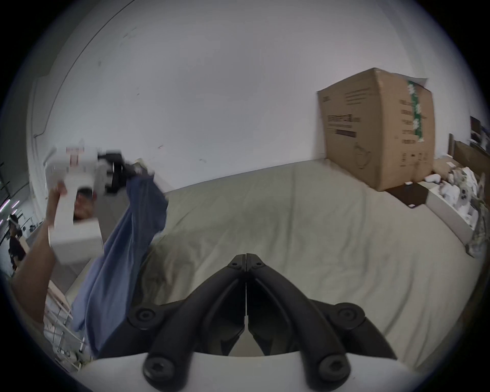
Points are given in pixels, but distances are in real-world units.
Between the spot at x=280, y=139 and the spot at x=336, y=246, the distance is 0.83 metres.
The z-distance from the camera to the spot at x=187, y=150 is 1.02 metres.
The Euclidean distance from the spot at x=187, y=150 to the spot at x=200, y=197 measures 0.45 metres.
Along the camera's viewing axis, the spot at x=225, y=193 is 0.78 metres out.
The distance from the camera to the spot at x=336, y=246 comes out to 0.31 metres.
